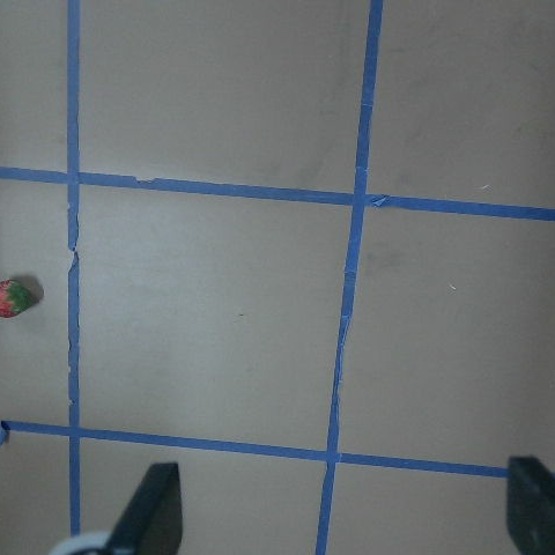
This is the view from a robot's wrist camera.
* **TCP lateral offset to the red strawberry seen at (x=9, y=297) (m):** left 0.26
* **remaining stroke from the jaw tips to the red strawberry seen at (x=9, y=297) (m):** 0.30
